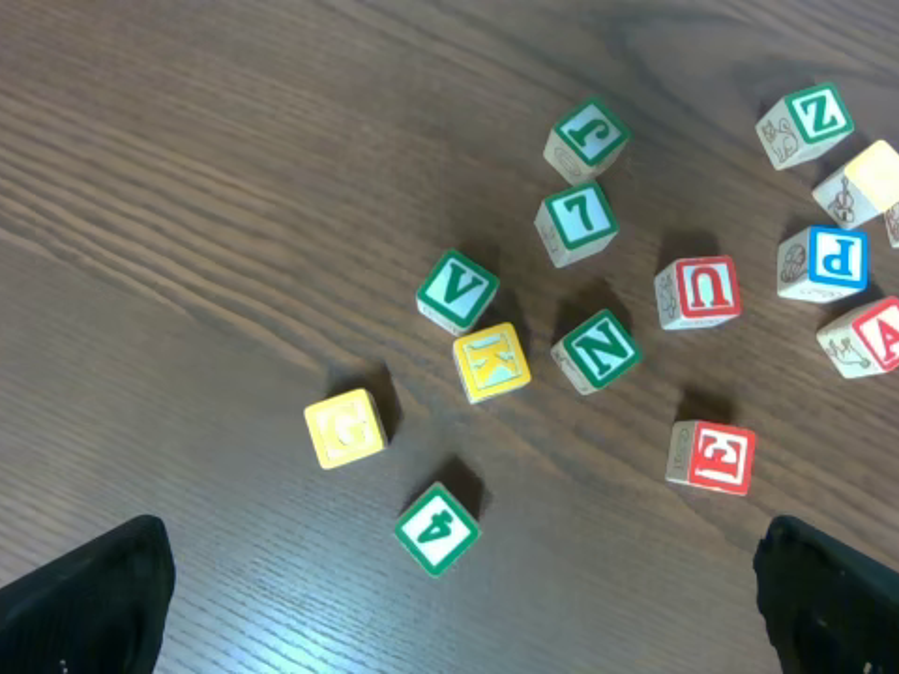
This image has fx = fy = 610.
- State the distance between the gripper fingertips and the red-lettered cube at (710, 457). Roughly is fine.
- Looks like 22 cm.
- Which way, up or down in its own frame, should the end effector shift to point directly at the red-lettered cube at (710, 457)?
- To aim directly at the red-lettered cube at (710, 457), the end effector must shift, in its own frame, down.
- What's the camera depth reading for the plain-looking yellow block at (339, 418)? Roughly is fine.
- Approximately 28 cm.
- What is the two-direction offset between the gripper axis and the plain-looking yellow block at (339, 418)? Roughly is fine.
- Go 5 cm to the left and 9 cm down.
